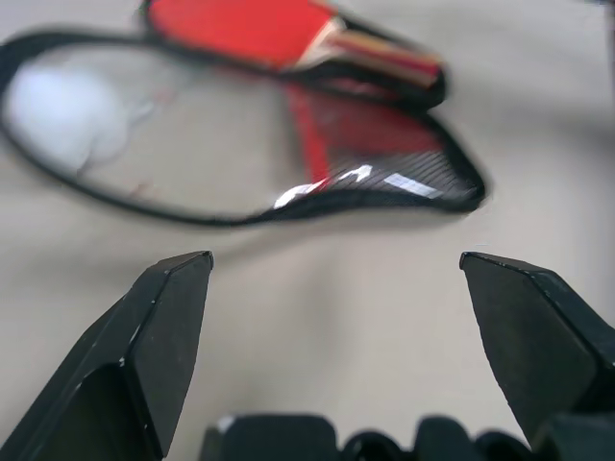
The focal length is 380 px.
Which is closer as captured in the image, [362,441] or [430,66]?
[362,441]

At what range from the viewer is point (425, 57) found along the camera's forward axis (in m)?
0.324

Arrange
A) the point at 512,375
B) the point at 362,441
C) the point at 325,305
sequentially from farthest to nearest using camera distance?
the point at 325,305 > the point at 512,375 > the point at 362,441

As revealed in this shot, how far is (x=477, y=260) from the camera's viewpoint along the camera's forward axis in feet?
0.319

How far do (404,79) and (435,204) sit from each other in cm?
14.7

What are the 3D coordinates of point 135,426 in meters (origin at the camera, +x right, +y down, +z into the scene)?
(-0.028, 0.032, 0.062)

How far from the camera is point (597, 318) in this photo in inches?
2.51

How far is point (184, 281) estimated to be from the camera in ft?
0.267

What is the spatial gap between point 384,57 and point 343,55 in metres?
0.034

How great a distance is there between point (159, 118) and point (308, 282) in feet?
0.486

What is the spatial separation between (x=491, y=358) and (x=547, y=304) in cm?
2.4

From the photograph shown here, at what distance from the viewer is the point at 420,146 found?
0.269 meters

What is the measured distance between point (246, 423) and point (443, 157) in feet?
0.817

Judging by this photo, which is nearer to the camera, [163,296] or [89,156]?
[163,296]

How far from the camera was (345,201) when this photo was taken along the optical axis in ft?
0.629

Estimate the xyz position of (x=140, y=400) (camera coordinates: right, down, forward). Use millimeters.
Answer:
(-27, 27, 61)

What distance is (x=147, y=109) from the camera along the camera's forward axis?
24.5 centimetres

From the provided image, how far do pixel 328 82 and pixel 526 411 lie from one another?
256 millimetres

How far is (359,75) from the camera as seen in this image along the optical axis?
29.9 centimetres

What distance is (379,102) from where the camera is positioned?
28.2 centimetres

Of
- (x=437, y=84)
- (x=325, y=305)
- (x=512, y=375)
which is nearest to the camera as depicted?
(x=512, y=375)

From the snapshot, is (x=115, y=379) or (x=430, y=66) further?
(x=430, y=66)

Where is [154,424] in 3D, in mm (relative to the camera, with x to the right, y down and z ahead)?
(-25, 32, 63)
